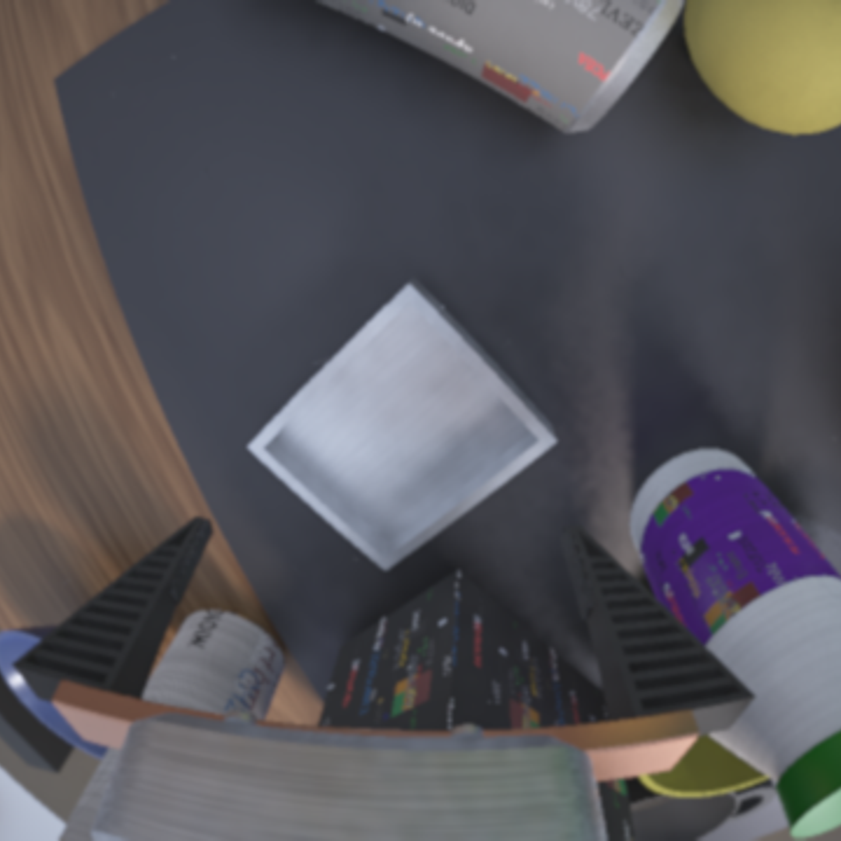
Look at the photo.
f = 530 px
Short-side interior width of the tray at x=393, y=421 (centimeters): 5.7
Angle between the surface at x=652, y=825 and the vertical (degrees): 34
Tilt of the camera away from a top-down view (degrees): 23
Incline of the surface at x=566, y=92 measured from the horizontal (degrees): 58
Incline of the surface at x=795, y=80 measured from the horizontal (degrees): 50
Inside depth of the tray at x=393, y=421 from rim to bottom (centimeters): 1.0
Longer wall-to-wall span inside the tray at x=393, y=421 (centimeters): 6.9
